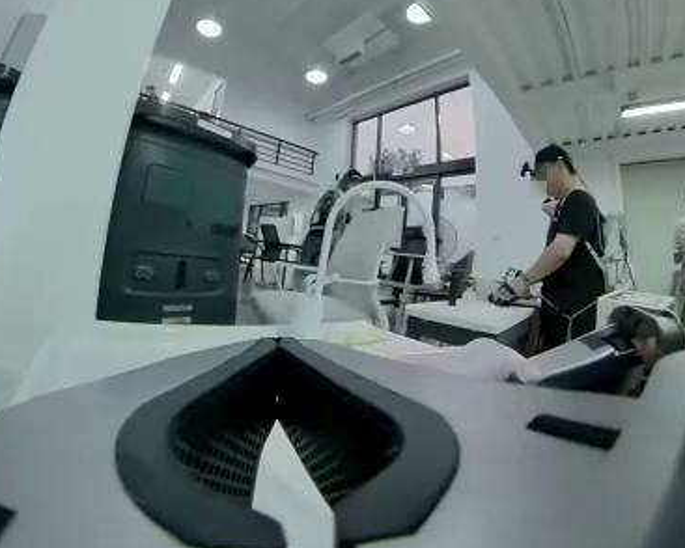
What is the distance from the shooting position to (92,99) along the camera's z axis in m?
0.282

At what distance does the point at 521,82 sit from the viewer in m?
2.375

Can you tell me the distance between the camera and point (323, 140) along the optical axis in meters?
6.317

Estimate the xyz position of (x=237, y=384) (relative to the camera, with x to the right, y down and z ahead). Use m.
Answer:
(-0.031, 0.036, 0.085)

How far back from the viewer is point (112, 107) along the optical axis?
12.31 inches

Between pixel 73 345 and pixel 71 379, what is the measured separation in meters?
0.093

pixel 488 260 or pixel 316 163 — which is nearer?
pixel 488 260

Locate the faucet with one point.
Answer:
(432, 267)

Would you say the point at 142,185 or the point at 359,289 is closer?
the point at 142,185

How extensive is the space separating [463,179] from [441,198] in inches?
21.60

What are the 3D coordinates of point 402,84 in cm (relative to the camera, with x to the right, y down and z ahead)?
(143.1, -379.9, 505.6)

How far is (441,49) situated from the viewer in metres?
3.952

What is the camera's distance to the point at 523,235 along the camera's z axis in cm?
413.1

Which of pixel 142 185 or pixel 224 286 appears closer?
pixel 142 185

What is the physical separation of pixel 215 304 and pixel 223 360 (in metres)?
0.872

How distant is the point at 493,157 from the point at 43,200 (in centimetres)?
539.2

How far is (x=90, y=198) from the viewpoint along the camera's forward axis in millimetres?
326

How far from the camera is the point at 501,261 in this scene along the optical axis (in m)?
4.427
